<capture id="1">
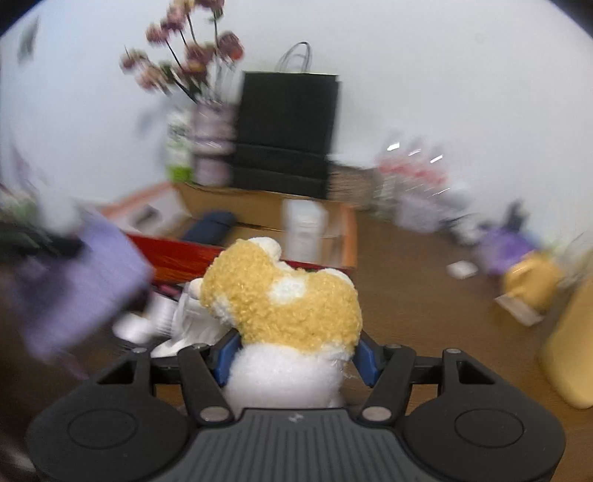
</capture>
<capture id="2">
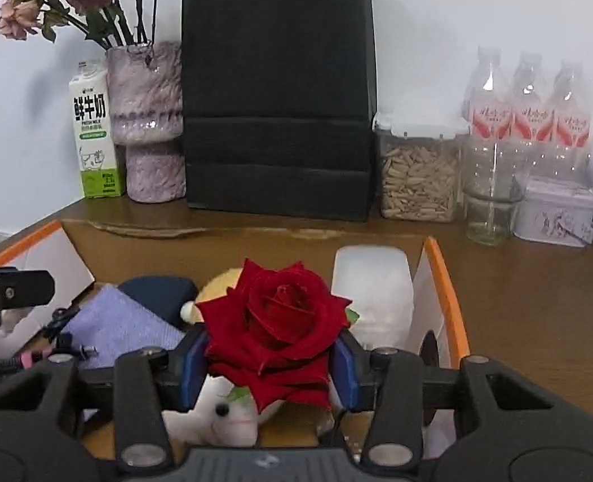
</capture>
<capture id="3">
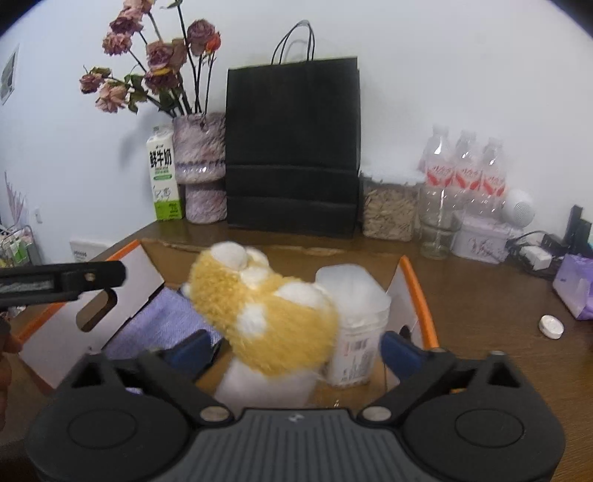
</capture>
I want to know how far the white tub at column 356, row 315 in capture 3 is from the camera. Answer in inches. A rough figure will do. 7
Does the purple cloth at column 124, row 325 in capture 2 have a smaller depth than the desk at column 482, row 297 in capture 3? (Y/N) Y
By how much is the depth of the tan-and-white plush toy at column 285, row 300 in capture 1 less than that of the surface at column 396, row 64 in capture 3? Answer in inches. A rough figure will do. 12
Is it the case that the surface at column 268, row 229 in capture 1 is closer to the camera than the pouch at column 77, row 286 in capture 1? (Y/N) N
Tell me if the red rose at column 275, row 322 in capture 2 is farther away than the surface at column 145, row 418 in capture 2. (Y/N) Y
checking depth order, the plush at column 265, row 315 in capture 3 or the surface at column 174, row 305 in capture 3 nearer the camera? plush at column 265, row 315 in capture 3
